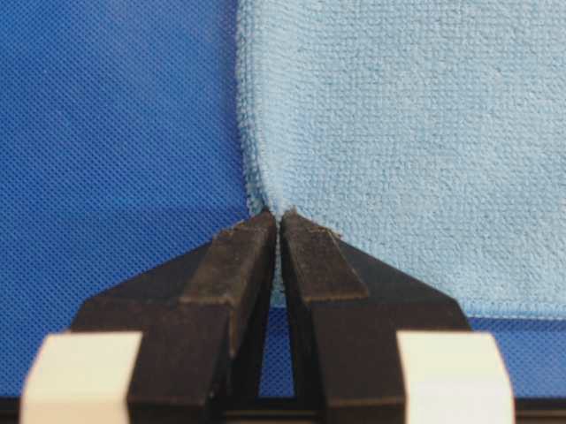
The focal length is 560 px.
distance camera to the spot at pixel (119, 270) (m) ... 0.155
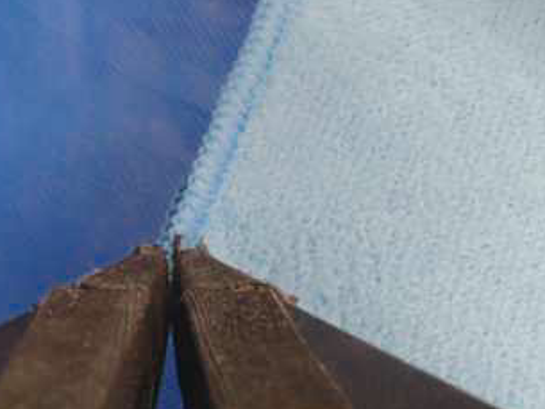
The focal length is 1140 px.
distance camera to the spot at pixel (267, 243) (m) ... 0.193
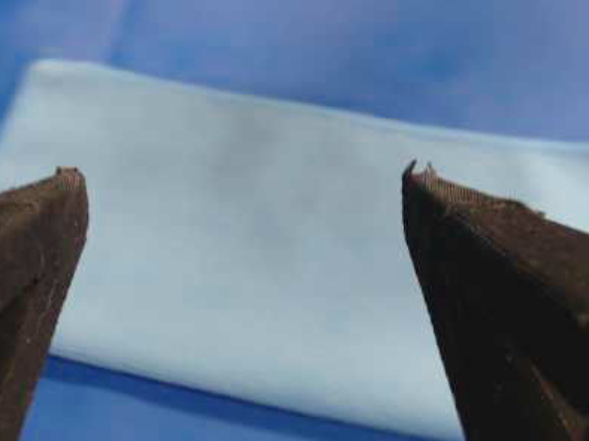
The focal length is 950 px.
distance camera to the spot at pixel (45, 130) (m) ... 0.420
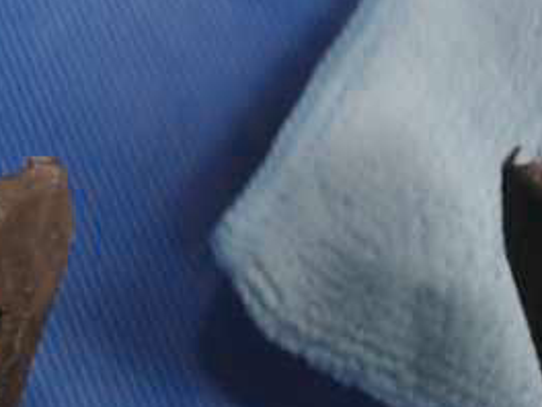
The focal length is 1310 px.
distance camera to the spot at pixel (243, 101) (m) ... 0.187
